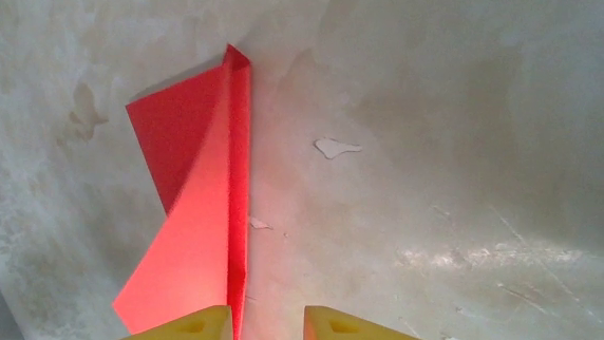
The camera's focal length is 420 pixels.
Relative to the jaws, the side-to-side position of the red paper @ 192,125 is 30 millimetres to the left.
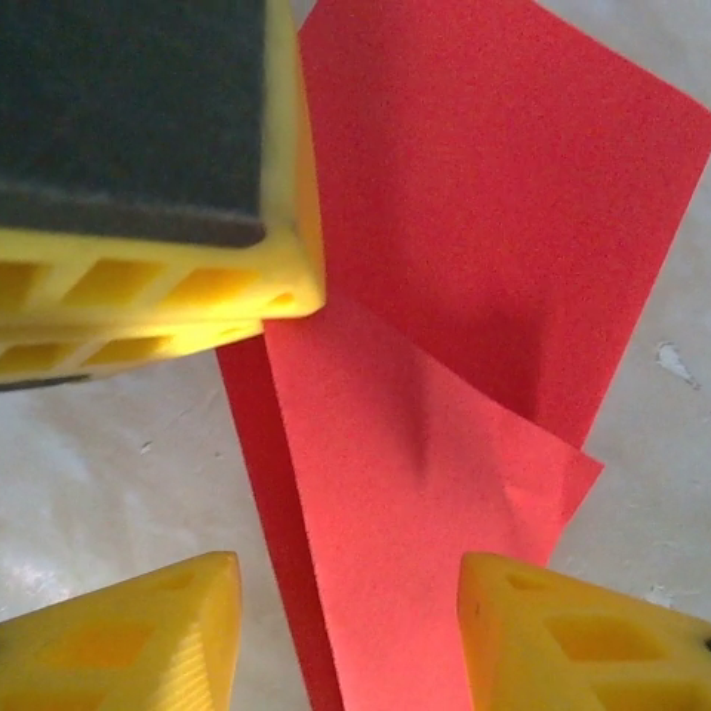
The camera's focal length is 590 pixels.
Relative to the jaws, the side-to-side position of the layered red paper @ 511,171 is 40 millimetres to the right.
